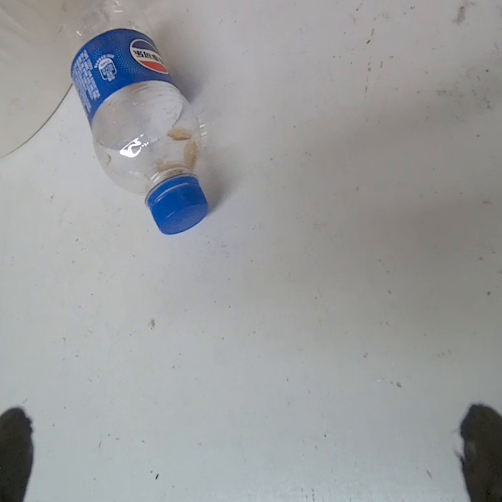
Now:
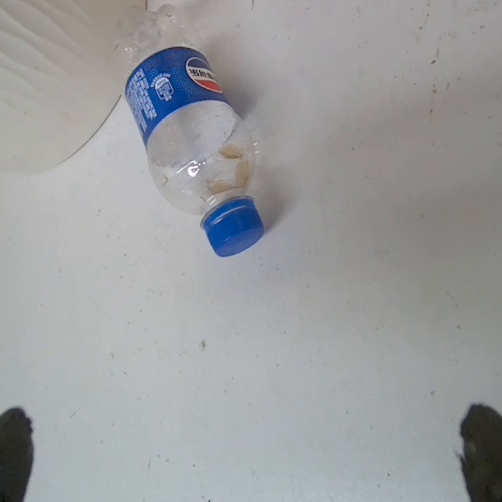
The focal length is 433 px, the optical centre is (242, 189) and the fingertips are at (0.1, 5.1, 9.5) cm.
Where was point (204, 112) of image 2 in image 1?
[147, 92]
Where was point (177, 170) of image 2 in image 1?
[119, 149]
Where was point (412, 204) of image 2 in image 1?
[349, 177]
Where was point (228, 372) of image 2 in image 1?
[176, 349]
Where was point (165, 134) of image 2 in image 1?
[109, 113]
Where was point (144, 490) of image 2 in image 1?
[95, 469]
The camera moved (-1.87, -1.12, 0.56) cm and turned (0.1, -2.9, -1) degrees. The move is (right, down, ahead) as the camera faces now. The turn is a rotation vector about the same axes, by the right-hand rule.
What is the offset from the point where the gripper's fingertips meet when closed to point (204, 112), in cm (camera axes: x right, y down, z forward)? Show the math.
Same point in image 1: (147, 92)
Lens distortion: small
With the camera's turn undone = (147, 92) rotated by (-0.1, 2.9, 1) degrees = (171, 92)
Shift in x = 171 − 204 = -33 px
Pixels from centre = 171 − 242 = -71 px
Depth = (focal length × move right − pixels from centre × move ahead) ÷ shift = (433 × (-1.87) − (-71) × 0.56) ÷ (-33) = (-809.71 − (-39.76)) ÷ (-33) = -769.95 ÷ (-33) = 23.3 cm
Right of the camera ≈ -2.1 cm
Down from the camera ≈ -3.9 cm
Offset = (right, down, depth) − fingertips = (-2.1, -3.9, 23.3) − (0.1, 5.1, 9.5) = (-2.2, -9.0, 13.8) cm
Would closing now pinch that exact spot? no
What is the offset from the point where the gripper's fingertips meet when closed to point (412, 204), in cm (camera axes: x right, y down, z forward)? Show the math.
Same point in image 1: (349, 177)
Lens distortion: small
With the camera's turn undone = (349, 177) rotated by (-0.1, 2.9, 1) degrees = (373, 180)
Shift in x = 373 − 412 = -39 px
Pixels from centre = 373 − 242 = 131 px
Depth = (focal length × move right − pixels from centre × move ahead) ÷ shift = (433 × (-1.87) − 131 × 0.56) ÷ (-39) = (-809.71 − 73.36) ÷ (-39) = -883.07 ÷ (-39) = 22.6 cm
Right of the camera = (x − centre x) × depth ÷ focal length = (412 − 242) × 22.6 ÷ 433 = 8.9 cm
Down from the camera = (y − centre y) × depth ÷ focal length = (204 − 189) × 22.6 ÷ 433 = 0.8 cm
Offset = (right, down, depth) − fingertips = (8.9, 0.8, 22.6) − (0.1, 5.1, 9.5) = (8.8, -4.3, 13.1) cm
Would closing now pinch that exact spot? no
